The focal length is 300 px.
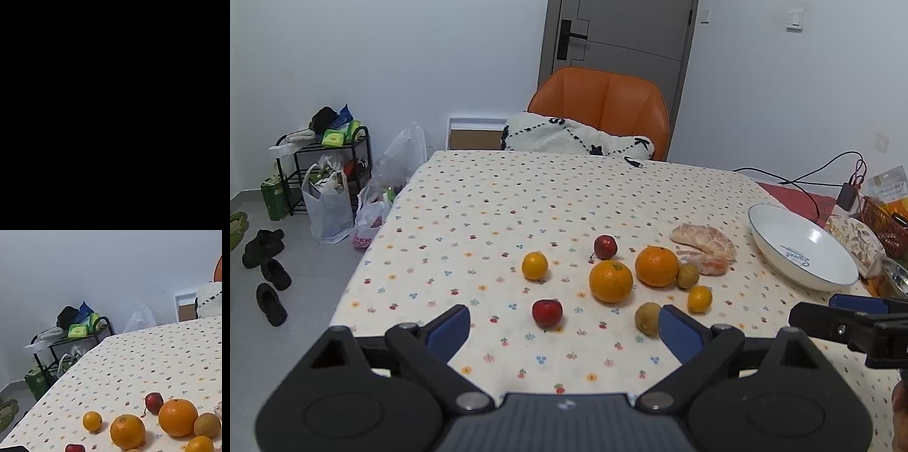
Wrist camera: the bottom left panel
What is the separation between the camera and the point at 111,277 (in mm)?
2063

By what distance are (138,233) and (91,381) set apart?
1.545m

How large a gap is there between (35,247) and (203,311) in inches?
65.52

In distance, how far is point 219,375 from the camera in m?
0.389

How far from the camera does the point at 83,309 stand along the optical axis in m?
2.144

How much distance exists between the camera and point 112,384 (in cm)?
48.8

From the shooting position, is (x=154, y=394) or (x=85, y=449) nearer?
(x=85, y=449)

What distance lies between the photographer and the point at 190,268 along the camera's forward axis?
181.1 cm

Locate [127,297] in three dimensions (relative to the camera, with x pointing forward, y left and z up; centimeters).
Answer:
(207.3, -10.4, 29.8)

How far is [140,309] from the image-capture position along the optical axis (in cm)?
183.7

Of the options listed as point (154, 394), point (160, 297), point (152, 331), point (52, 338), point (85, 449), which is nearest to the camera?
point (85, 449)

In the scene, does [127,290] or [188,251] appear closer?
[188,251]

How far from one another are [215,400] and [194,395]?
1.43 inches

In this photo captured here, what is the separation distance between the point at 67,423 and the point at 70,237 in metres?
1.878

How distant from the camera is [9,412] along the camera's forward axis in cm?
256.0

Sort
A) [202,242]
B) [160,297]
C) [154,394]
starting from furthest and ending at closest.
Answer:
[160,297], [202,242], [154,394]

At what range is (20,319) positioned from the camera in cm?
257.7

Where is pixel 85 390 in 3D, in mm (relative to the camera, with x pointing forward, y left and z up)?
(505, 45, -83)

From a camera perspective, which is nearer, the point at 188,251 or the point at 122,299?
the point at 188,251

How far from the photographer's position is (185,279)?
6.078 feet

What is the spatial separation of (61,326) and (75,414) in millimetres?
1800

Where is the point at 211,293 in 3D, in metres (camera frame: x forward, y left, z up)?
(0.984, -0.338, 0.170)

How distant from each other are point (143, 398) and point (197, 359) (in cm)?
11.7
